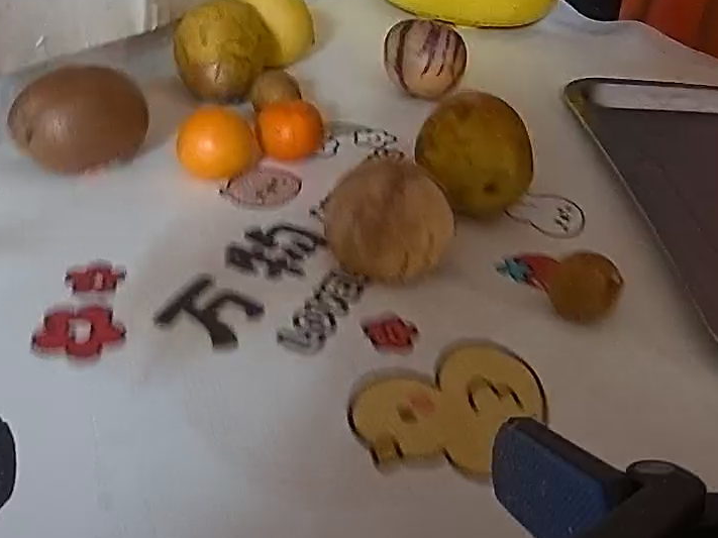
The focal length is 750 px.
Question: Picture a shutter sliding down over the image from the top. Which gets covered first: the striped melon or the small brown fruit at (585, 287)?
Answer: the striped melon

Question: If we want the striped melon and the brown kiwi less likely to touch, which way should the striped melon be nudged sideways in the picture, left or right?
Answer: right

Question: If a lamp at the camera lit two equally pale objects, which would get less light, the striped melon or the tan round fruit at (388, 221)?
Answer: the striped melon

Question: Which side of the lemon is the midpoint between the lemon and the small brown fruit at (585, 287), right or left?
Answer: right

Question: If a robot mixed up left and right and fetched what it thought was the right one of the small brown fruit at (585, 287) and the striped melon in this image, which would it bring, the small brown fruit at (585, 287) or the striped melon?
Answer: the striped melon

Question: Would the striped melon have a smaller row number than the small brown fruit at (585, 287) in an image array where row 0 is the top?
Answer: yes

